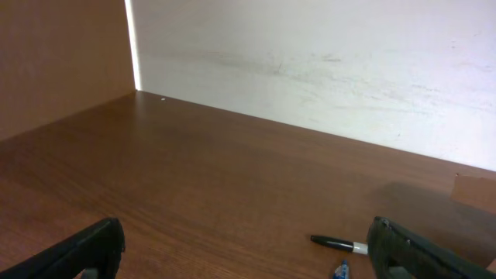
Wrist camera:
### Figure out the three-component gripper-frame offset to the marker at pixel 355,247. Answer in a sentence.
I'd say 5.2in right, 7.1in down and 5.8in forward.

